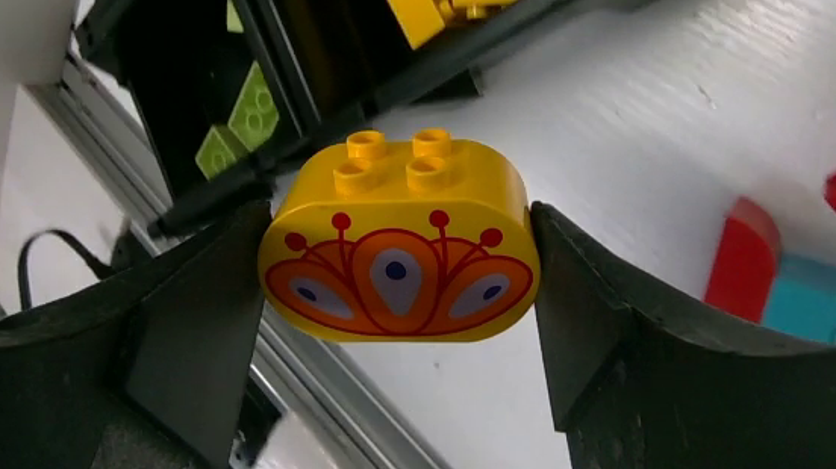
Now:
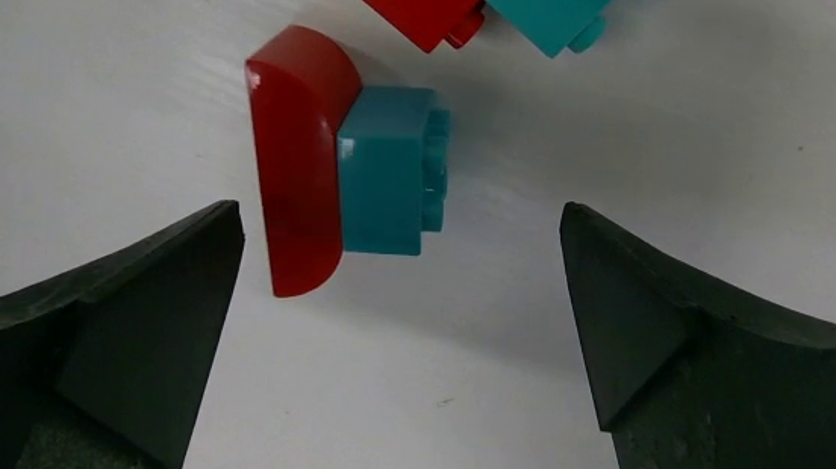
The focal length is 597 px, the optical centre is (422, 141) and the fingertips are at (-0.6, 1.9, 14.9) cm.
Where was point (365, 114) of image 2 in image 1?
[792, 270]
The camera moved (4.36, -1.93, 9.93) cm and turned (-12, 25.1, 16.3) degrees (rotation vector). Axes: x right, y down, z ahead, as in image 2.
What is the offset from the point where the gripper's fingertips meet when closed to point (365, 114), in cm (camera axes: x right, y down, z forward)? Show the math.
In image 1: (792, 270)
Lens distortion: small
Corrected for the turn = (792, 270) rotated by (12, -25.1, -16.3) degrees = (494, 75)
Disparity in x = 494 - 365 = 129 px
Pixels from centre = 494 - 422 = 72 px
Depth = (focal length · move right - pixels from centre · move ahead) / disparity = (597 · 4.36 - 72 · 9.93) / 129 = (2602.92 - 714.96) / 129 = 1887.96 / 129 = 14.6 cm
Right of the camera = (x - centre x) · depth / focal length = (365 - 422) · 14.6 / 597 = -1.4 cm
Down from the camera = (y - centre y) · depth / focal length = (114 - 141) · 14.6 / 597 = -0.7 cm
From the fingertips = (right, down, depth) - fingertips = (-1.4, -0.7, 14.6) - (-0.6, 1.9, 14.9) = (-0.8, -2.6, -0.3) cm
Between the fingers? no
